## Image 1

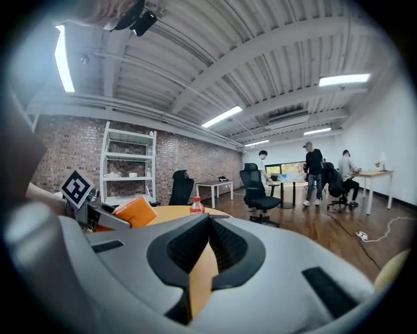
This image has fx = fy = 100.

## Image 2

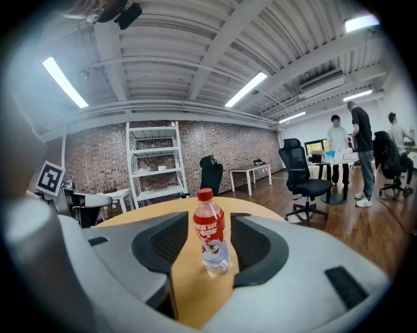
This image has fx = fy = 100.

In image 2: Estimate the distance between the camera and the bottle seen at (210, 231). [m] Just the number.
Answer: 0.15
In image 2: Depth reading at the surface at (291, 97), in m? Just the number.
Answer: 2.33
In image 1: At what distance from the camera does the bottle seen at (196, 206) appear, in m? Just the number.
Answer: 0.36
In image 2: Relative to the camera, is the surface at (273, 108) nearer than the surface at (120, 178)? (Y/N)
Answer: N
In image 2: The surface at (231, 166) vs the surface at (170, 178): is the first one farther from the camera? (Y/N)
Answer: Y
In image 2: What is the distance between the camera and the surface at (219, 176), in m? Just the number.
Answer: 1.01
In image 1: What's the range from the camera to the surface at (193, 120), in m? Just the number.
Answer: 3.14
